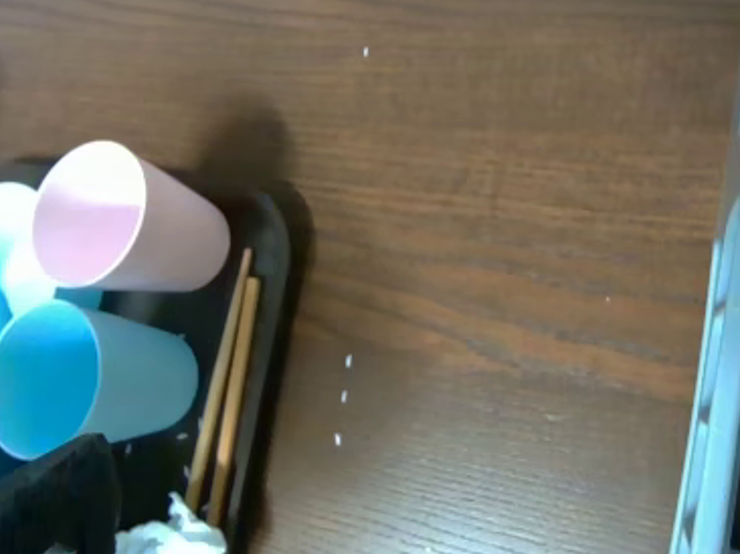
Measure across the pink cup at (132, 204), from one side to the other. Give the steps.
Physical size ≈ 6.8 cm
Opposite edges: (127, 290), (136, 157)
Size in the image = √((136 − 127)² + (290 − 157)²) = 133 px
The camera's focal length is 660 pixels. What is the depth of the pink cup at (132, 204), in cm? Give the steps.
Distance = focal length × physical size / size in the image = 660 × 6.8 / 133 = 33.7 cm
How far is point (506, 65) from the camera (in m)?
0.370
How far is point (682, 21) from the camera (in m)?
0.342
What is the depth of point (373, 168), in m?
0.384
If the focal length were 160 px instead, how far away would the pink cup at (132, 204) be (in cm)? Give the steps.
Distance = focal length × physical size / size in the image = 160 × 6.8 / 133 = 8.2 cm
